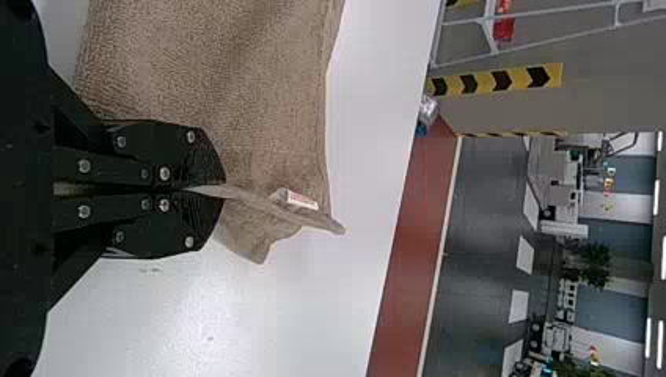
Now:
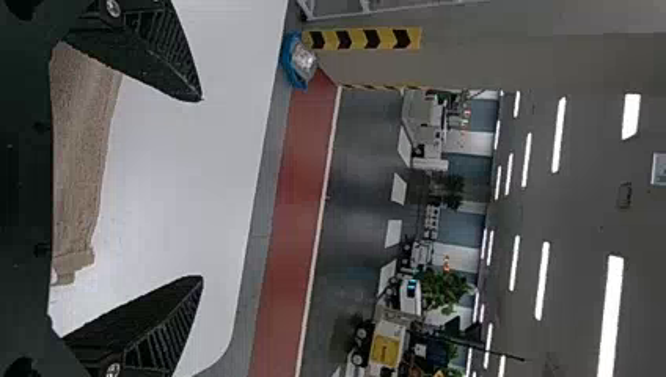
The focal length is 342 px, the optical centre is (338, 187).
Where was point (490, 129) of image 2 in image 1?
[646, 191]
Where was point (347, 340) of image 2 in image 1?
out of view
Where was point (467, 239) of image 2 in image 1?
[620, 327]
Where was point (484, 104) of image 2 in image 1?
[634, 161]
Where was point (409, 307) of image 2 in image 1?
out of view
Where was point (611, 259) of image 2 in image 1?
out of view
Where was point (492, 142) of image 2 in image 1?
[650, 206]
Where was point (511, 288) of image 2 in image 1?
out of view
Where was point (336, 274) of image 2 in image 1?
[452, 346]
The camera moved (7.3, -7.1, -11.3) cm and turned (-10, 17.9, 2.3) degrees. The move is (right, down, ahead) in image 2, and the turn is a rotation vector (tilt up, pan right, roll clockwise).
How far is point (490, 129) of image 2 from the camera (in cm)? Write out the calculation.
In image 1: (646, 191)
Lens distortion: small
Corrected for the turn = (646, 191) rotated by (10, -17.9, -2.3) degrees = (493, 127)
Disparity in x = 493 - 490 = 3 px, too small to triangulate
Estimated depth: about 1420.2 cm
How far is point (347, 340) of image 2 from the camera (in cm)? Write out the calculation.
In image 1: out of view, so can't triangulate
Estimated depth: about 479.8 cm
